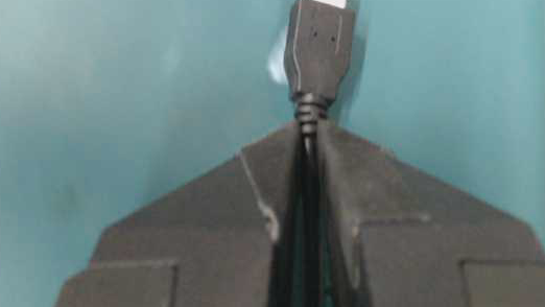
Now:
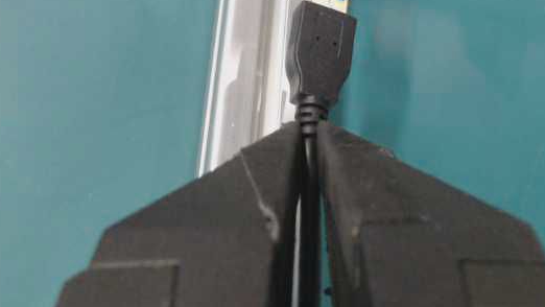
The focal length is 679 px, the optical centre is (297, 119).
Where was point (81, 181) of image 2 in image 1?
[451, 112]
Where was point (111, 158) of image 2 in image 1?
[476, 87]
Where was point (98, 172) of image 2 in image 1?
[466, 103]
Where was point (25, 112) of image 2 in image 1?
[379, 36]
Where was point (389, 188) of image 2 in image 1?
on the gripper
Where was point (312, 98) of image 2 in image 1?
moved
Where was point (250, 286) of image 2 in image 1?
on the gripper
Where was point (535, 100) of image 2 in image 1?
out of view
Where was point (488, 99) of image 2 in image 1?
out of view
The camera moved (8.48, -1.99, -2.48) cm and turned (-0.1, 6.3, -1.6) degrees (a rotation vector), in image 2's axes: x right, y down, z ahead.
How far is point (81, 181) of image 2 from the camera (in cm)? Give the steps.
Same point in image 1: (451, 112)
Lens distortion: small
Without the rotation = (451, 112) rotated by (0.1, -6.3, 1.6) degrees = (374, 114)
Disparity in x = 374 − 81 = 293 px
Pixels from centre = 374 − 297 = 77 px
Depth = (focal length × move right − pixels from centre × move ahead) ÷ disparity = (679 × 8.48 − 77 × (-2.48)) ÷ 293 = (5757.92 − (-190.96)) ÷ 293 = 5948.88 ÷ 293 = 20.3 cm
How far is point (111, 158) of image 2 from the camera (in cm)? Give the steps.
Same point in image 1: (476, 87)
Lens distortion: small
Without the rotation = (476, 87) rotated by (0.1, -6.3, 1.6) degrees = (399, 90)
Disparity in x = 399 − 111 = 288 px
Pixels from centre = 399 − 297 = 102 px
Depth = (focal length × move right − pixels from centre × move ahead) ÷ disparity = (679 × 8.48 − 102 × (-2.48)) ÷ 288 = (5757.92 − (-252.96)) ÷ 288 = 6010.88 ÷ 288 = 20.9 cm
